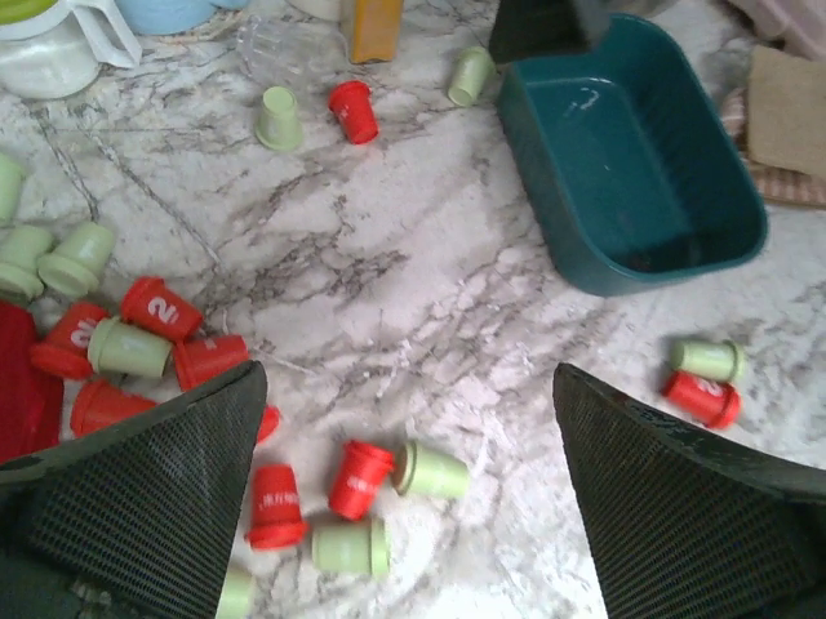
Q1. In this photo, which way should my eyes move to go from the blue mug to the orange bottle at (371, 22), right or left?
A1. Right.

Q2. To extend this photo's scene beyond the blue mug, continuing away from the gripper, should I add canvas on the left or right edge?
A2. Left.

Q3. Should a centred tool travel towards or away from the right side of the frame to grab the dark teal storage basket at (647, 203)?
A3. Towards.

